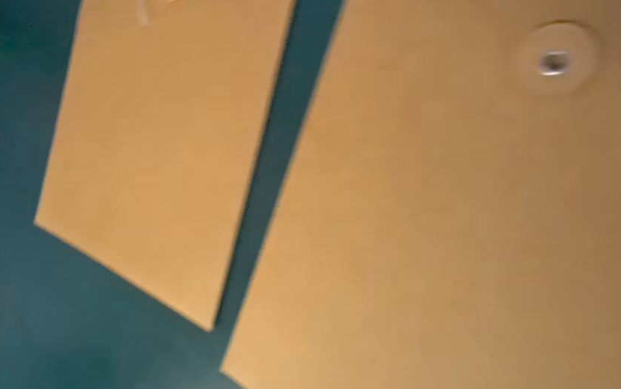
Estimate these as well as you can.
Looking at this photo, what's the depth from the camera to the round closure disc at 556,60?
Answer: 211 mm
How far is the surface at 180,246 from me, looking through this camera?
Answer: 283 mm
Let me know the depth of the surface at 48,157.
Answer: 346 mm
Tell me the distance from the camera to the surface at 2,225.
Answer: 370 mm
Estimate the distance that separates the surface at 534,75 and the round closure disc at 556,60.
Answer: 8 mm
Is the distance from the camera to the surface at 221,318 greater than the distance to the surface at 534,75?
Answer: Yes
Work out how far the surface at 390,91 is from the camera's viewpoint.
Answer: 236 mm
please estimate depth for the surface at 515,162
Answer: 215 mm
